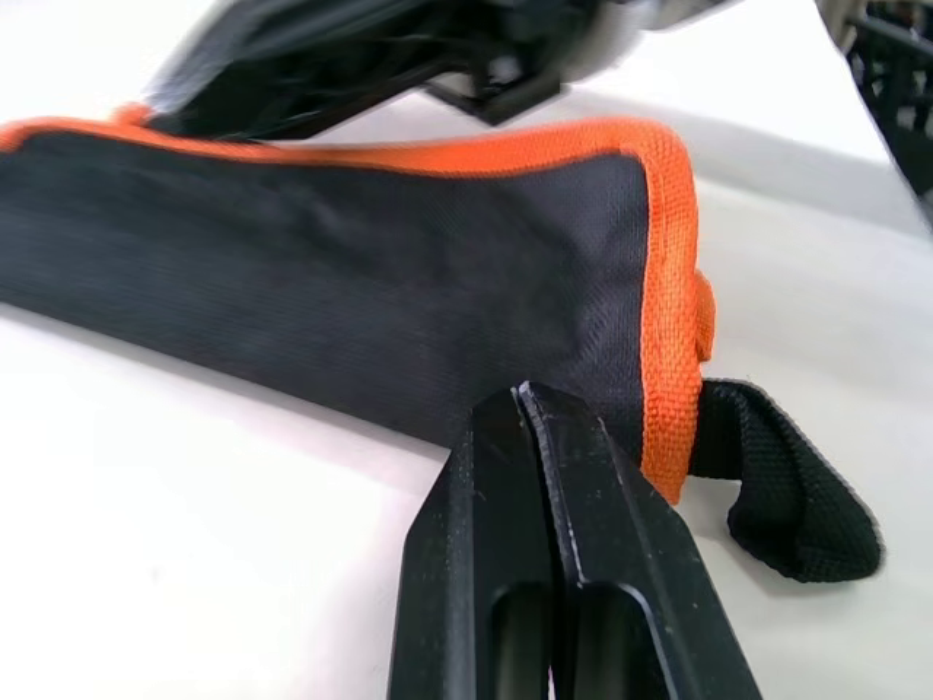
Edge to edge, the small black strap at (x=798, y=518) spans 2 cm.
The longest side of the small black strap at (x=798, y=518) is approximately 4 cm.
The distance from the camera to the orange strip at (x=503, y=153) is 13 cm.
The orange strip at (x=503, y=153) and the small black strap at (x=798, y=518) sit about 10 cm from each other.
